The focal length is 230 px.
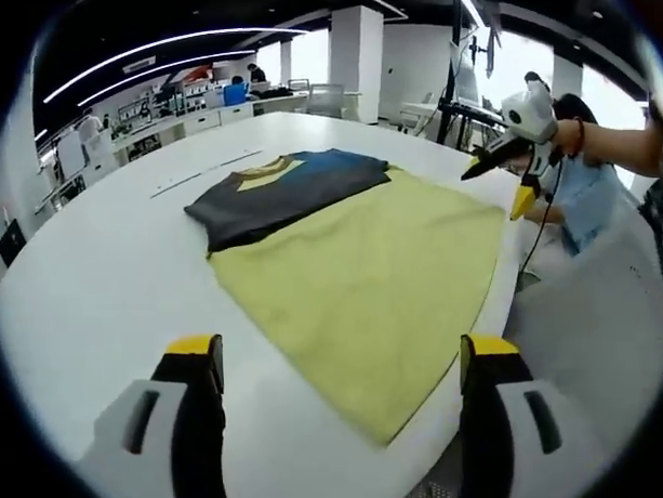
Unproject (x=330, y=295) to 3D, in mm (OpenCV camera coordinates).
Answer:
(-1, 40, 197)

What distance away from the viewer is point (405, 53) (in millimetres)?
3442

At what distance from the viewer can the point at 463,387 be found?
3.02 inches

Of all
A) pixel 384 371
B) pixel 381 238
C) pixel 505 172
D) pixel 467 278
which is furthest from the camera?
pixel 505 172

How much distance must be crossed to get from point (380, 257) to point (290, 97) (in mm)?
2964

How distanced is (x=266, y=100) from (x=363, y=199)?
2627 millimetres

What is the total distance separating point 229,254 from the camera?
9.00 inches

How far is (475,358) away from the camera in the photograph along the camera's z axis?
7.5 cm

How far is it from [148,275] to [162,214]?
0.485 ft

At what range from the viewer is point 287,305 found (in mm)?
188

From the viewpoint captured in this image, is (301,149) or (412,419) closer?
(412,419)

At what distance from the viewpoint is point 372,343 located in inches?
6.37

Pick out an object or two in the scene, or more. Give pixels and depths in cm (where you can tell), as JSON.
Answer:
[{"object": "white table", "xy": [102, 258]}, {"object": "yellow template", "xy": [367, 269], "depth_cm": 22.1}]

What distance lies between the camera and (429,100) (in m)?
2.489

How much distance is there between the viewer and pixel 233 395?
0.127 metres

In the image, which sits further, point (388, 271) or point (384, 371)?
point (388, 271)

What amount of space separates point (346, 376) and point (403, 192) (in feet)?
0.951

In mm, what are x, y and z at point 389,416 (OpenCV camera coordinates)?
(38, 112, 119)
